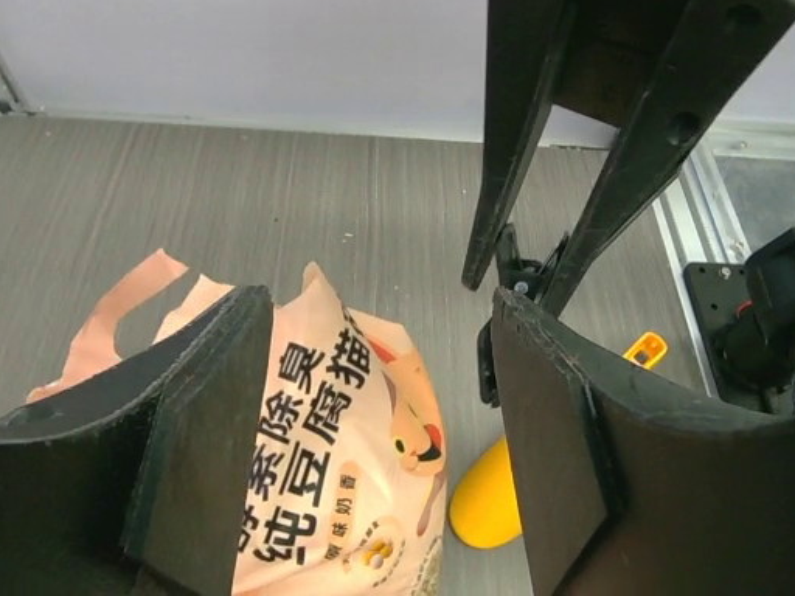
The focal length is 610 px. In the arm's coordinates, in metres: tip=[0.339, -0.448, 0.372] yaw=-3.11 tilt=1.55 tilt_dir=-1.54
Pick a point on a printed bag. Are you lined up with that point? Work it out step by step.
Printed bag: at (340, 457)
Spot straight below the gripper: (372, 514)
Gap right in the image ≈ -0.017 m
Gap up in the image ≈ 0.028 m
Image right, in the arm's axes = (cos(yaw), sin(yaw)) = (cos(-3.11), sin(-3.11)) = (-1.000, -0.032)
Image up, in the arm's axes = (-sin(yaw), cos(yaw)) = (0.032, -1.000)
Move = gap right * image right + gap up * image up = -0.017 * (-1.000, -0.032) + 0.028 * (0.032, -1.000) = (0.018, -0.027) m
Goal = tip + move = (0.339, -0.448) + (0.018, -0.027) = (0.357, -0.475) m
Distance to move = sqrt(0.018^2 + (-0.027)^2) = 0.032 m
Lined up (within 0.02 m)? 0.032 >= 0.02, so no
